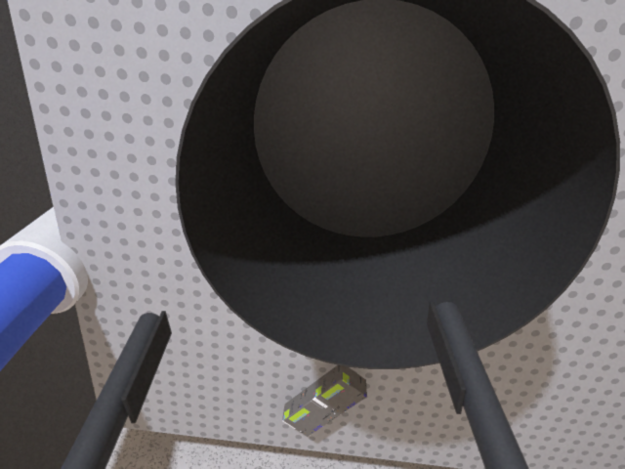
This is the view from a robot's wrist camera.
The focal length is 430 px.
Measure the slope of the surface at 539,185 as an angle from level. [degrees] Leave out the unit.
85
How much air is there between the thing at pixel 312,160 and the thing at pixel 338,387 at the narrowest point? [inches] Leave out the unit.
6.4
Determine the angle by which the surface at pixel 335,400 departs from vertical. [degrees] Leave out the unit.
90
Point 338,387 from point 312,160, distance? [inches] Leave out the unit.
10.1
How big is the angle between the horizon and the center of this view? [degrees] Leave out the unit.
61
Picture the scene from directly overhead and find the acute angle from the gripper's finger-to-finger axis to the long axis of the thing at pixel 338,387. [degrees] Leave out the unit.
45
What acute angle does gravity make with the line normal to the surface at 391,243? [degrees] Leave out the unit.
84
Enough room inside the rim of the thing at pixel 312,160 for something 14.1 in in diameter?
no
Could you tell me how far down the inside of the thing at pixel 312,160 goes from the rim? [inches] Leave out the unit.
6.0
